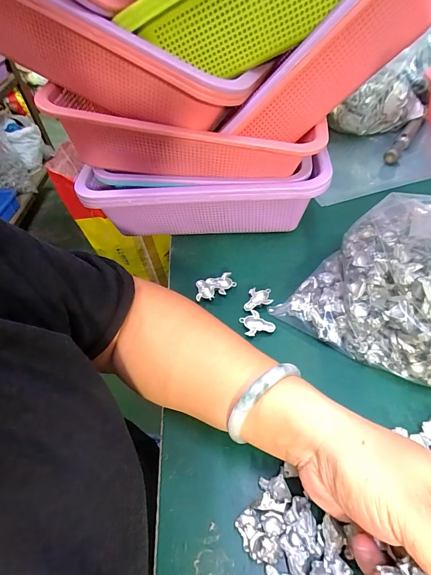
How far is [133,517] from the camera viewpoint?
0.18 metres

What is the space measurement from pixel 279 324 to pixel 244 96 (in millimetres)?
220

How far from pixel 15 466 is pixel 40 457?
1.1 centimetres

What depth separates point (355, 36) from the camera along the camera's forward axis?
0.936 feet

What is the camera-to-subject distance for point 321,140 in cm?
33.1

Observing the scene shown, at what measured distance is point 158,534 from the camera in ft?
0.78

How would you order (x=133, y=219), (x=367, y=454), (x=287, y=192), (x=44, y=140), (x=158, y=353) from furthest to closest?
(x=44, y=140), (x=133, y=219), (x=287, y=192), (x=158, y=353), (x=367, y=454)

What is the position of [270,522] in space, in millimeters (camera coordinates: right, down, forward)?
(39, 168, 231)

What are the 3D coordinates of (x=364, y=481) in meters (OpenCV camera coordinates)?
(0.075, 0.098, 0.163)

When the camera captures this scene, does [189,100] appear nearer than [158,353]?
No

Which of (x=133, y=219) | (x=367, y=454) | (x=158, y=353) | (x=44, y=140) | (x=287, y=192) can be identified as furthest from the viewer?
(x=44, y=140)

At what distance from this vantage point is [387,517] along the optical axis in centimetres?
15.5

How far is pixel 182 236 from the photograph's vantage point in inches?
17.53

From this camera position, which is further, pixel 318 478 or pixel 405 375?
pixel 405 375

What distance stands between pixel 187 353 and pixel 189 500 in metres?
0.11

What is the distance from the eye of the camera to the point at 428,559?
0.476ft

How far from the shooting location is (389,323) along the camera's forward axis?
27.8 centimetres

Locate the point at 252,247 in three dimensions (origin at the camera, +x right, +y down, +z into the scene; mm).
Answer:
(48, -53, 426)

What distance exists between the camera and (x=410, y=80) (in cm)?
61.2

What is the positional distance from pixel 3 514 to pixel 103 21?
1.066 ft

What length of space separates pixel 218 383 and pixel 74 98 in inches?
12.83

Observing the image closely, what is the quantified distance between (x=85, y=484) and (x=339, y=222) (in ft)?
1.39

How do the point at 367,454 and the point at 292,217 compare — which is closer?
the point at 367,454
